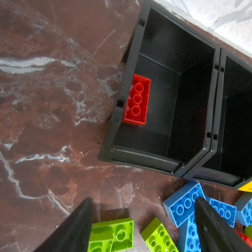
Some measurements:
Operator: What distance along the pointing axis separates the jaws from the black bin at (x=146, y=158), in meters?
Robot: Estimated 0.075 m.
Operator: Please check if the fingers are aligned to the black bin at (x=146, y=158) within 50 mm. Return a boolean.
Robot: true
